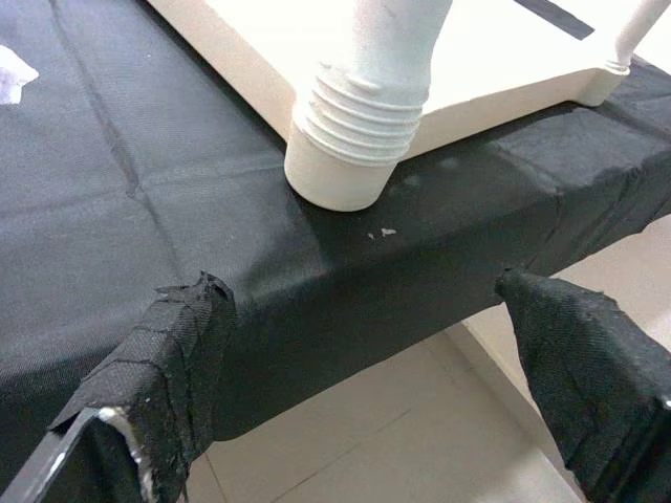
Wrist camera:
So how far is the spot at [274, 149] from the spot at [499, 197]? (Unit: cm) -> 14
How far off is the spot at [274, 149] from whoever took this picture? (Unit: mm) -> 254
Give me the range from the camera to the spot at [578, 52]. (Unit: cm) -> 36
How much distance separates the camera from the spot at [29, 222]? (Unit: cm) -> 18
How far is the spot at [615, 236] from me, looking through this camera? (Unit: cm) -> 42
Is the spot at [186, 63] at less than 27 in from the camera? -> yes
